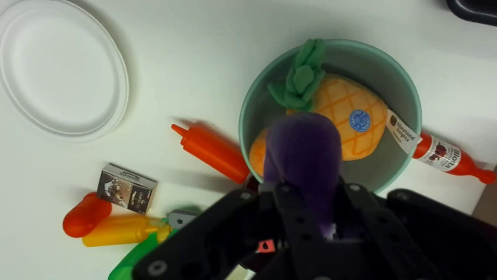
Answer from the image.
Let's figure out how wide the small carton @ [125, 189] is. (Unit: cm) Leave out the unit.
Answer: 5.3
I'd like to know the distance between the red bottle @ [215, 153] and the small carton @ [125, 189]. (Unit: cm) Leave out the unit.
Answer: 14.7
Need the small carton @ [125, 189]'s length. (Unit: cm) Leave out the unit.
Answer: 7.8
